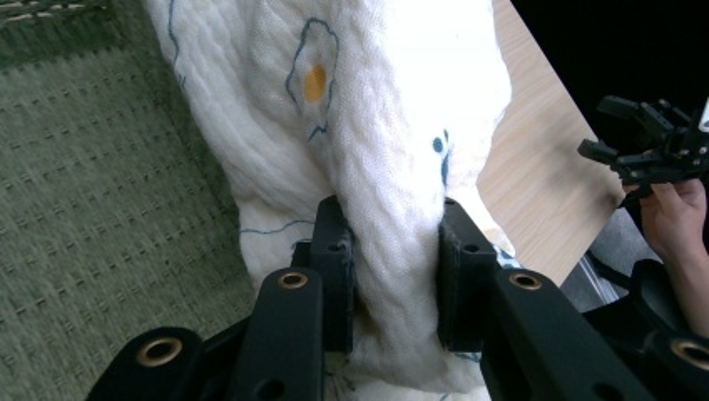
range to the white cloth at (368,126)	0.08 metres
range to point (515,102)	0.51 metres
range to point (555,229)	0.47 metres
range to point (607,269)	1.32 metres
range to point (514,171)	0.47 metres
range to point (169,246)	0.27 metres
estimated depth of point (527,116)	0.52 metres
